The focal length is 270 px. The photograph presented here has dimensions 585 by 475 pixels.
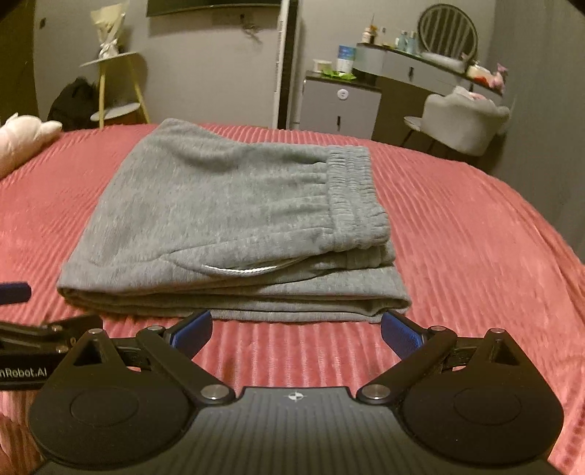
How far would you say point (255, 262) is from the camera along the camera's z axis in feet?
0.701

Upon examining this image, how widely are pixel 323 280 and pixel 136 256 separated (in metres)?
0.164

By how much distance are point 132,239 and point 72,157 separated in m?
0.439

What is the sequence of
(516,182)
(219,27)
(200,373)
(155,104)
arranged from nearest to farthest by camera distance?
(200,373) < (516,182) < (219,27) < (155,104)

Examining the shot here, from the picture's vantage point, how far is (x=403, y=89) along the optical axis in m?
1.274

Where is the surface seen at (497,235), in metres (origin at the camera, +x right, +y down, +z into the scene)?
(0.334, -0.024, 0.368)

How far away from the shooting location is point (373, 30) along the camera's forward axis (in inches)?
49.90

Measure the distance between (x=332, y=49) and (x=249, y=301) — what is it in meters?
1.802

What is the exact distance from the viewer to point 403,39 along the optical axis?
1246 mm

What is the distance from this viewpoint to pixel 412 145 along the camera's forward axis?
1499mm

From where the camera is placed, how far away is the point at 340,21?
1.273m

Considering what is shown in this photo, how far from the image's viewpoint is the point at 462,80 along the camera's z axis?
3.732 feet

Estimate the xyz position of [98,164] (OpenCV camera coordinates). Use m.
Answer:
(-0.377, -0.161, 0.398)

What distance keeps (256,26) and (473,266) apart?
1.950 meters

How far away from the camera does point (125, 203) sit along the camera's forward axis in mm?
244

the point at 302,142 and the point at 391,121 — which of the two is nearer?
the point at 302,142

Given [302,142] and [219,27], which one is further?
[219,27]

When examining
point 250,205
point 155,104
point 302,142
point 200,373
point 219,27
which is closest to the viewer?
point 200,373

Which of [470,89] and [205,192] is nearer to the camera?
[205,192]

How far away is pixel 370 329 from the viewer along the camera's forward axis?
0.745 feet

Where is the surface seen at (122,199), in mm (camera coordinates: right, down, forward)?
(-188, -54, 246)

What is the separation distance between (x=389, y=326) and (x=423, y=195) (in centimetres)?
37.3

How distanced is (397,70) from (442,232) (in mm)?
1294
